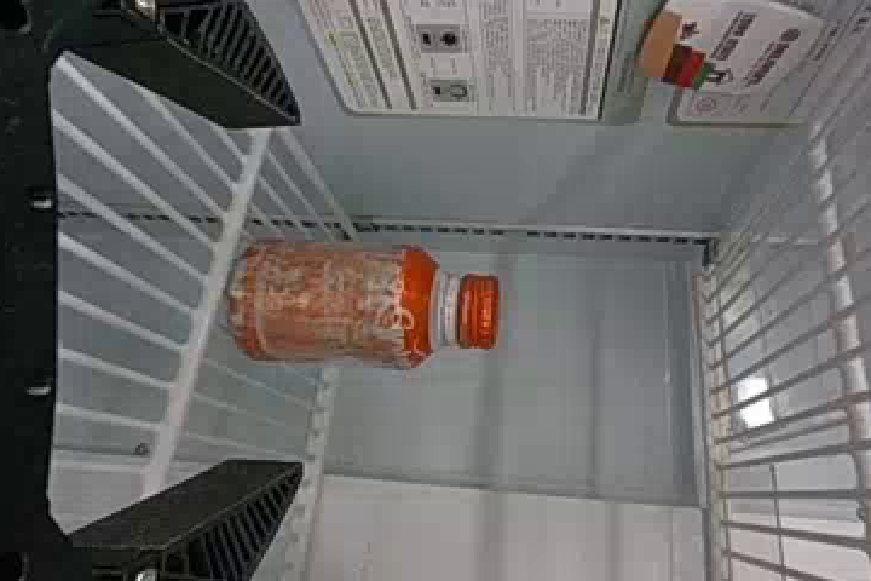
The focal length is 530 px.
The breadth of the bottle is about 5.4 cm.
The physical length of the bottle comes to roughly 12.9 cm.
